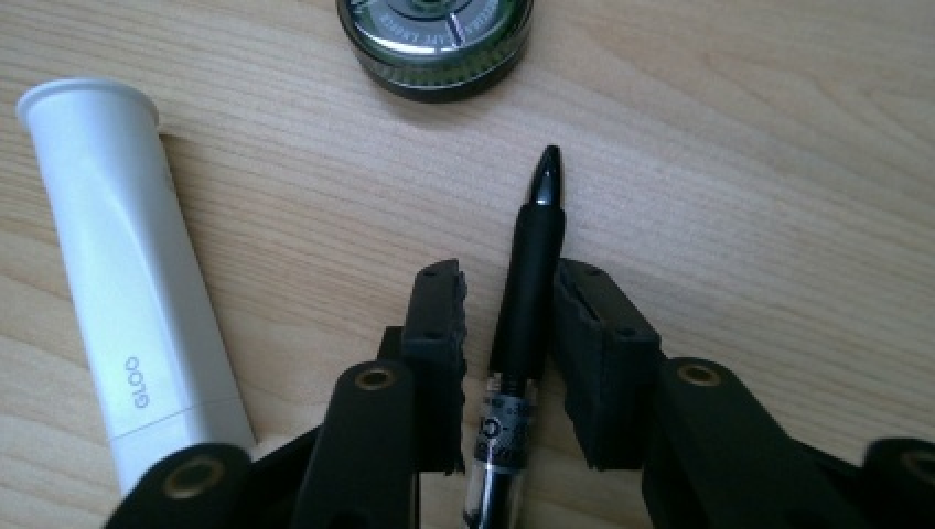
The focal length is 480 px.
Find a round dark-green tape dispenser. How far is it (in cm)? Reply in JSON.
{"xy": [435, 45], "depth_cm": 11.3}
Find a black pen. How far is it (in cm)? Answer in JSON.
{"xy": [530, 274], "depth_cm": 8.7}
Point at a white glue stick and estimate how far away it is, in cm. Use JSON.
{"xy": [120, 265], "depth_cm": 9.9}
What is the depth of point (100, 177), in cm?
10.2
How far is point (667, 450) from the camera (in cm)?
6.3
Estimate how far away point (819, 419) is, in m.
0.106
